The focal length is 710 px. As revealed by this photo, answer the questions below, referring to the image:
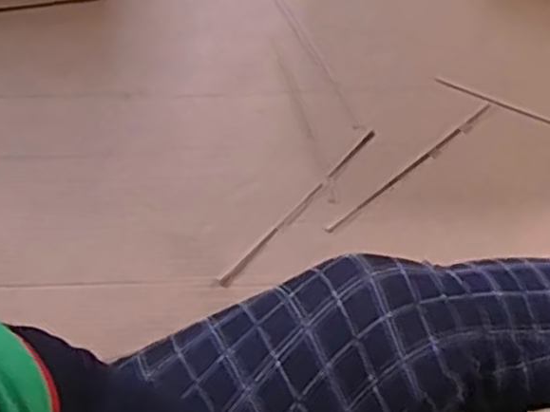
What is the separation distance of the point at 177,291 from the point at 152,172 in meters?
0.148

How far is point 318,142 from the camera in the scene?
31.23 inches

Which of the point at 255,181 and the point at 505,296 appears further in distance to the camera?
the point at 255,181

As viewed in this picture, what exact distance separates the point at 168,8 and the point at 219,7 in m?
0.063

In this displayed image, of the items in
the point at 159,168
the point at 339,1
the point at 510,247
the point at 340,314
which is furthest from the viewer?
the point at 339,1

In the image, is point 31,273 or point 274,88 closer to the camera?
point 31,273

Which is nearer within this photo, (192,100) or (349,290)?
(349,290)

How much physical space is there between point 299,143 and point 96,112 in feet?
0.775

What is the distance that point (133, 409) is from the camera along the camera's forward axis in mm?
423

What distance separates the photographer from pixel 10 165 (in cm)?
80.7

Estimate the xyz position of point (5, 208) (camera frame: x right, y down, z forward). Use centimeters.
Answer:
(-29.3, 0.3, 78.7)

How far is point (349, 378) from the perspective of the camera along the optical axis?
51.2 cm

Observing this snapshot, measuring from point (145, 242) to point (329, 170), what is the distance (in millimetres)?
210

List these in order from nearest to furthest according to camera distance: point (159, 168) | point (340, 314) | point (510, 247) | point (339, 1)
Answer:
1. point (340, 314)
2. point (510, 247)
3. point (159, 168)
4. point (339, 1)

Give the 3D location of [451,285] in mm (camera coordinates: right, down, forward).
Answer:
(140, 63, 562)

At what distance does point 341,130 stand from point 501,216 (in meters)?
0.197

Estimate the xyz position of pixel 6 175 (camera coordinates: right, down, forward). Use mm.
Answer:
(-299, -34, 804)

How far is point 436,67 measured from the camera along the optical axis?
0.828m

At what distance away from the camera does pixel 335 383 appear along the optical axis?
1.675 feet

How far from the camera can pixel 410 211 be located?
0.742m

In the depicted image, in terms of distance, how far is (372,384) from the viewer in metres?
0.513

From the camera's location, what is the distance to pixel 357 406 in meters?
0.509

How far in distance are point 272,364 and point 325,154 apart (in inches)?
12.82
